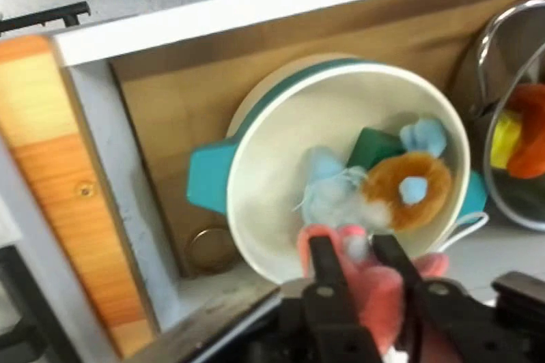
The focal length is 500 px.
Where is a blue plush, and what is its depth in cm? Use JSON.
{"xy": [424, 134], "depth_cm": 25.1}
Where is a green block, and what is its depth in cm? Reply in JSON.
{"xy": [378, 147], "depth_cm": 28.3}
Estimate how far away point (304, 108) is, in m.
0.285
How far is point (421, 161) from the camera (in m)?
0.246
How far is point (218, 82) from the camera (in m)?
0.275
